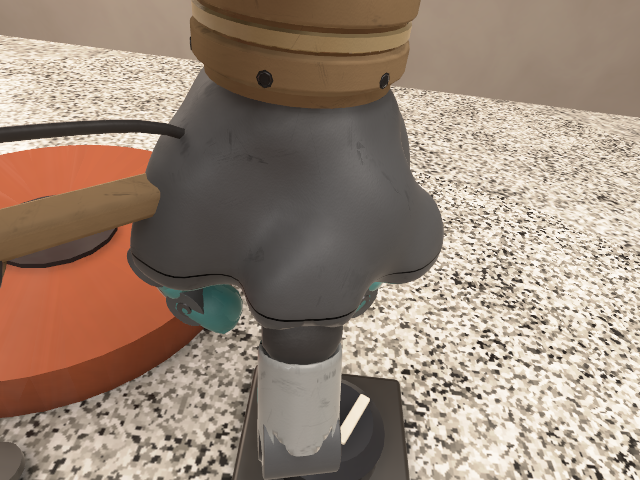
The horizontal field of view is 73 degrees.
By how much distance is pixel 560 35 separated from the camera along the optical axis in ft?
6.14

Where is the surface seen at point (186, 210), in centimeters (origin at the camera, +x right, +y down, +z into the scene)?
(-3.4, -0.8, 11.1)

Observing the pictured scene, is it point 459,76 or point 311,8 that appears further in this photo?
point 459,76

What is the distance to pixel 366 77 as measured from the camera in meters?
0.10

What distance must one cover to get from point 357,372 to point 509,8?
6.598ft

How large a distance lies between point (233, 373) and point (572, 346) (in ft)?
0.87

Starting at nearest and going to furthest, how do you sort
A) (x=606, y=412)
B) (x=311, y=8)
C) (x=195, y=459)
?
1. (x=311, y=8)
2. (x=195, y=459)
3. (x=606, y=412)

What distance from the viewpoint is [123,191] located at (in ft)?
0.36

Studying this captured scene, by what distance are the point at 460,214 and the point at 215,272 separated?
16.01 inches

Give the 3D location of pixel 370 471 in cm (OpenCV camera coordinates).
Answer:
(2.7, 12.3, 22.8)

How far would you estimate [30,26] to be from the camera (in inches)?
77.61

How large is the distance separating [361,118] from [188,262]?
60mm

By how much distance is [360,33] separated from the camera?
0.319 ft

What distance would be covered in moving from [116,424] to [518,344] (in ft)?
0.96

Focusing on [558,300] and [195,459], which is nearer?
[195,459]

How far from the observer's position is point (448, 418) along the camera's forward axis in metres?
0.28

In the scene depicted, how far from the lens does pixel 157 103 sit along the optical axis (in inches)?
24.69

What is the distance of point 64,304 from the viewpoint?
279 millimetres

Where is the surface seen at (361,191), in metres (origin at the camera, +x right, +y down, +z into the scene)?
(0.010, -0.012, 0.109)

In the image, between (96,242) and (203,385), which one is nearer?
(203,385)

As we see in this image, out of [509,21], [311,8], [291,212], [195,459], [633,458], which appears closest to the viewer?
[311,8]

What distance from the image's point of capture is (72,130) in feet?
0.31

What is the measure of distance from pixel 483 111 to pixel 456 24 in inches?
53.57
